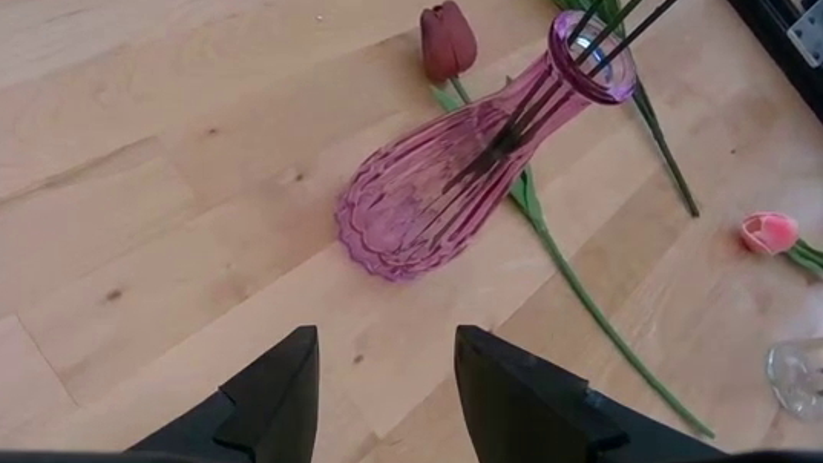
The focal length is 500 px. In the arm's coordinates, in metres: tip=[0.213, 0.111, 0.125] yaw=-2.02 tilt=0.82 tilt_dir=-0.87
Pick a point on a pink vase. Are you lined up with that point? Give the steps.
Pink vase: at (462, 172)
Where the gripper would land if lowered vertically: (244, 416)
Error right in the picture ≈ 0.066 m
Error up in the picture ≈ 0.093 m
Picture right, in the arm's axes = (cos(yaw), sin(yaw)) = (cos(-2.02), sin(-2.02)) = (-0.434, -0.901)
Picture up, in the arm's axes = (-sin(yaw), cos(yaw)) = (0.901, -0.434)
Move = error right × picture right + error up × picture up = 0.066 × (-0.434, -0.901) + 0.093 × (0.901, -0.434) = (0.055, -0.100) m
Goal = tip + move = (0.213, 0.111) + (0.055, -0.100) = (0.268, 0.011) m
Length of the move = √(0.055² + (-0.100)²) = 0.114 m
Lined up (within 0.02 m)? 0.114 ≥ 0.02, so no
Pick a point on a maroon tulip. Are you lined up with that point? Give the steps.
Maroon tulip: at (449, 39)
Where the gripper would land if lowered vertically: (244, 416)
Error right in the picture ≈ 0.109 m
Error up in the picture ≈ 0.237 m
Picture right, in the arm's axes = (cos(yaw), sin(yaw)) = (cos(-2.02), sin(-2.02)) = (-0.434, -0.901)
Picture up, in the arm's axes = (-sin(yaw), cos(yaw)) = (0.901, -0.434)
Move = error right × picture right + error up × picture up = 0.109 × (-0.434, -0.901) + 0.237 × (0.901, -0.434) = (0.166, -0.201) m
Goal = tip + move = (0.213, 0.111) + (0.166, -0.201) = (0.379, -0.090) m
Length of the move = √(0.166² + (-0.201)²) = 0.261 m
Lined up (within 0.02 m)? 0.261 ≥ 0.02, so no
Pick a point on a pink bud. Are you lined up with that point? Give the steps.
Pink bud: at (770, 232)
Where the gripper would land if lowered vertically: (244, 416)
Error right in the picture ≈ 0.410 m
Error up in the picture ≈ 0.153 m
Picture right, in the arm's axes = (cos(yaw), sin(yaw)) = (cos(-2.02), sin(-2.02)) = (-0.434, -0.901)
Picture up, in the arm's axes = (-sin(yaw), cos(yaw)) = (0.901, -0.434)
Move = error right × picture right + error up × picture up = 0.410 × (-0.434, -0.901) + 0.153 × (0.901, -0.434) = (-0.040, -0.436) m
Goal = tip + move = (0.213, 0.111) + (-0.040, -0.436) = (0.173, -0.325) m
Length of the move = √((-0.040)² + (-0.436)²) = 0.438 m
Lined up (within 0.02 m)? 0.438 ≥ 0.02, so no
